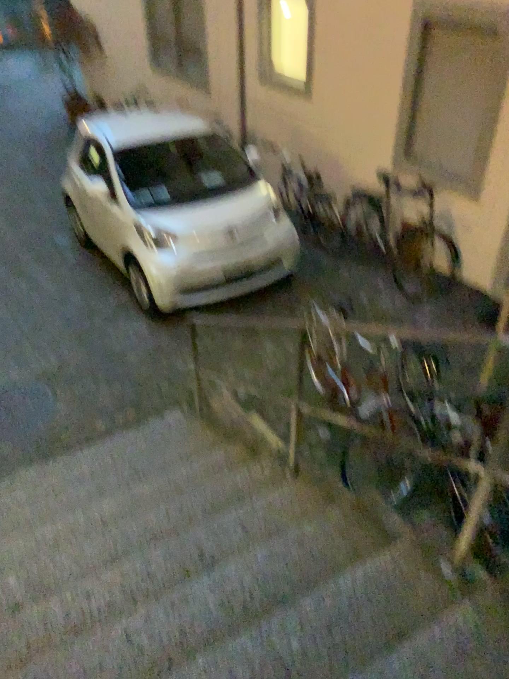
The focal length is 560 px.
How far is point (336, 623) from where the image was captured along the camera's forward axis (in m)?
1.69

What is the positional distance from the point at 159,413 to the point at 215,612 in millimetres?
2607

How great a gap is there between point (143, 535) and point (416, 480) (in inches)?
74.6

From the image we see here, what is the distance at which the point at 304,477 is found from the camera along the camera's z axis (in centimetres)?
369

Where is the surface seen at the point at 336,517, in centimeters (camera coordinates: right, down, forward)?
(36, 79, 239)

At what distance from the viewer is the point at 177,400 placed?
179 inches

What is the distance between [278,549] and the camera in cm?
218

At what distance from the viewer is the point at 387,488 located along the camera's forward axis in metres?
3.64

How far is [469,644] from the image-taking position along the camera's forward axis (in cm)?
150

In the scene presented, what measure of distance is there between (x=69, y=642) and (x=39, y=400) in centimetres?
293

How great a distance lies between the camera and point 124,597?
2.17 meters

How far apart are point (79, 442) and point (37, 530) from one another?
4.14 ft

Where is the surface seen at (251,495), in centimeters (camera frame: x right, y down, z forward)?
(-1, 81, 275)

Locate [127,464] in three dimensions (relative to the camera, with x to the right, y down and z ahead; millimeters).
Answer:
(-822, 859, 3641)

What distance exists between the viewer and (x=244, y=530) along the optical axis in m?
2.45

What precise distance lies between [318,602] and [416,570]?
0.34 metres

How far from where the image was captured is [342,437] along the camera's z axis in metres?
4.05
